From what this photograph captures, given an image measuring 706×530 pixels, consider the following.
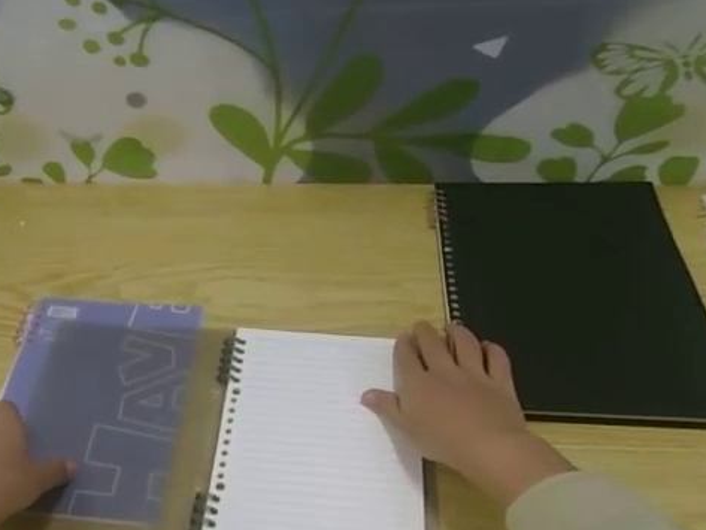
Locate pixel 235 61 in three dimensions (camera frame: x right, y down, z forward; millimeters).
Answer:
(-98, -190, 627)

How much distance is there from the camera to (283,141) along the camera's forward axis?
70.3cm

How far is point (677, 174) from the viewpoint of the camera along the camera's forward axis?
0.725 meters

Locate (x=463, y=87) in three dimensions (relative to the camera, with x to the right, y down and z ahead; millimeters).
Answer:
(86, -160, 643)

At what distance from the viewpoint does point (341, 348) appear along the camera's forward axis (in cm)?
58.5

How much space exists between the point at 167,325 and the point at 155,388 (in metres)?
0.066

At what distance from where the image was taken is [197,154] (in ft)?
2.364

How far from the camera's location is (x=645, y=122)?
2.231 ft

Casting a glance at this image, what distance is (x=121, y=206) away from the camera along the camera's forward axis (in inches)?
28.76

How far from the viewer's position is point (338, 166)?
72.5 centimetres

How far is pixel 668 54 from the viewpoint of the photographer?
0.608 metres

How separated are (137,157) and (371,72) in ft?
0.819

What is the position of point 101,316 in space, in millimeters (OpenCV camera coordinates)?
(-210, 48, 606)

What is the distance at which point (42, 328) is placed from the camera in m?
0.592
